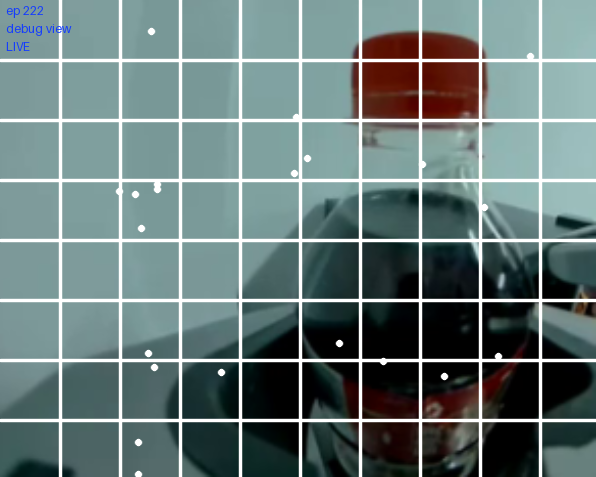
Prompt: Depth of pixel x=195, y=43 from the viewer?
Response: 32.5 cm.

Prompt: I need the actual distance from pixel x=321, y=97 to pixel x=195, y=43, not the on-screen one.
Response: 22.2 cm.

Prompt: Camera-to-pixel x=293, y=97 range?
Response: 42.1 cm.

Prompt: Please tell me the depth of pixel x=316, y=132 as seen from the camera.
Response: 45.1 cm.

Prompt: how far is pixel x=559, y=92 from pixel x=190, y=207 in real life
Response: 111.7 cm.

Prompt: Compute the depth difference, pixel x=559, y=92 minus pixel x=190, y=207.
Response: 8.6 cm.

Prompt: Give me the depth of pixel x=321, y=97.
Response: 42.8 cm.

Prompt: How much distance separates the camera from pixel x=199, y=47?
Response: 32.9 cm.

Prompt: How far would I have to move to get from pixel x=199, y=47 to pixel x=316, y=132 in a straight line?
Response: 23.2 cm.

